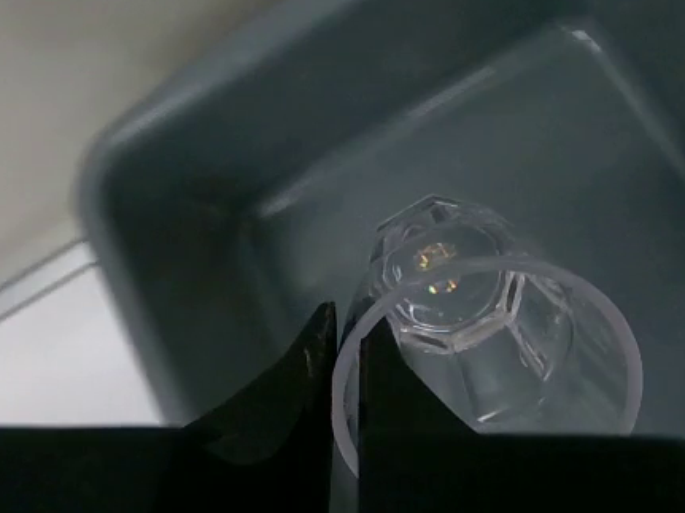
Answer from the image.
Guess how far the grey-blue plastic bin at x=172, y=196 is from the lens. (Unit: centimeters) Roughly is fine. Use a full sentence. The distance from the camera to the grey-blue plastic bin at x=172, y=196 is 41 cm.
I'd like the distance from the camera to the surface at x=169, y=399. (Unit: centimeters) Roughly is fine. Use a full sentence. The picture puts the surface at x=169, y=399 at a depth of 33 cm.
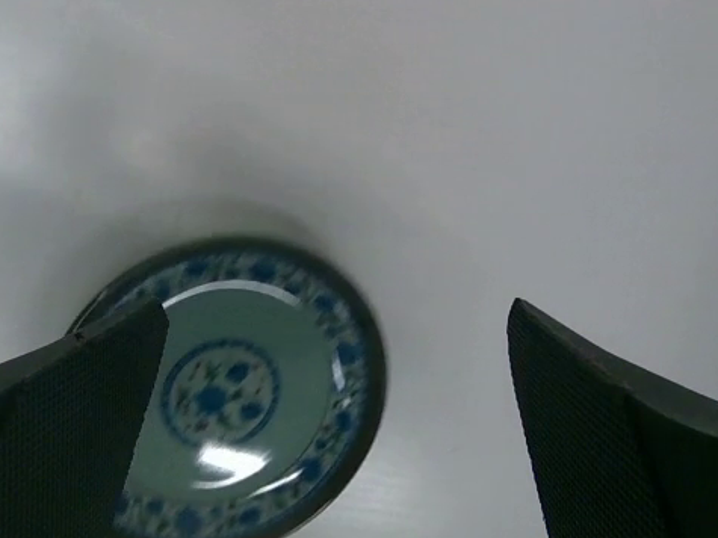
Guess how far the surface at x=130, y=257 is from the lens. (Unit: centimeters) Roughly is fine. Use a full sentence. The distance from the camera to the surface at x=130, y=257 is 24 cm.
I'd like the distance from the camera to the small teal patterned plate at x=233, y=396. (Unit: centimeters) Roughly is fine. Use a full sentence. The picture puts the small teal patterned plate at x=233, y=396 at a depth of 27 cm.
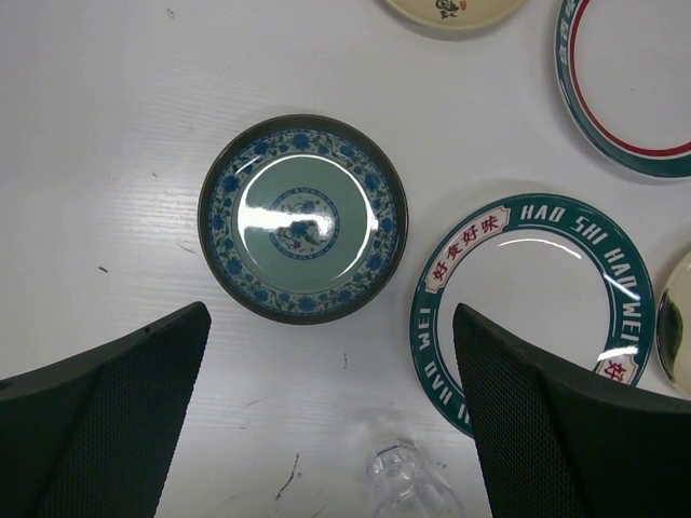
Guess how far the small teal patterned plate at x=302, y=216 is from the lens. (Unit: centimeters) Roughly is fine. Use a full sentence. The distance from the camera to the small teal patterned plate at x=302, y=216 is 32 cm.
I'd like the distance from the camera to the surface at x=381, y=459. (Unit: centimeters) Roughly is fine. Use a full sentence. The picture puts the surface at x=381, y=459 at a depth of 33 cm.
